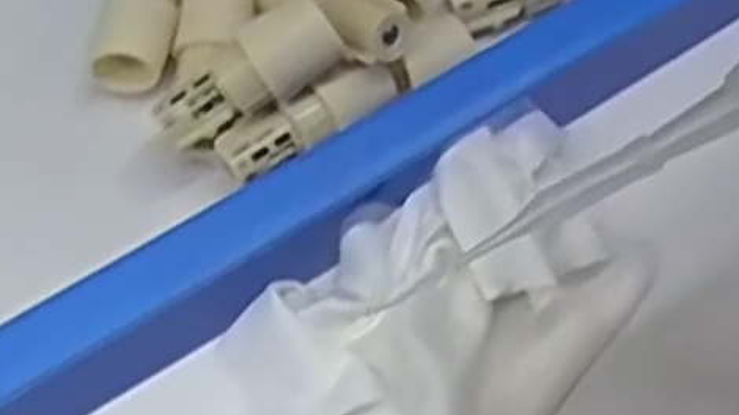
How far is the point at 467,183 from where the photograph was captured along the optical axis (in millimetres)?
295

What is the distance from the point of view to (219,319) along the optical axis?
12.18 inches

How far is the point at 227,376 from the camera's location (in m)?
0.295

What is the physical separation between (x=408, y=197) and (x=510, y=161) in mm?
30

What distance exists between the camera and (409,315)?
0.949 ft

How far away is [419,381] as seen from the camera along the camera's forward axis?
28.3 centimetres

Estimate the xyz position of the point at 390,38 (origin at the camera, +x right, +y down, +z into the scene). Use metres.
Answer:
(0.006, -0.046, 0.305)

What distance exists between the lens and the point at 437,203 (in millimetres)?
298

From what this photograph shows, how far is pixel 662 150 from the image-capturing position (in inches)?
6.80

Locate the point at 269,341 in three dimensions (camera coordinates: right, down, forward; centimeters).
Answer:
(-2.6, 3.5, 29.4)

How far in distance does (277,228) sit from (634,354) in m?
0.101

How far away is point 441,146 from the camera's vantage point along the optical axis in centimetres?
29.8

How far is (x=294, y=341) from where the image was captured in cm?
29.2

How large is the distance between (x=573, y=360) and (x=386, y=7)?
0.107 m

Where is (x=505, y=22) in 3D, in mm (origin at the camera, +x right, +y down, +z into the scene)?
(41, -55, 339)
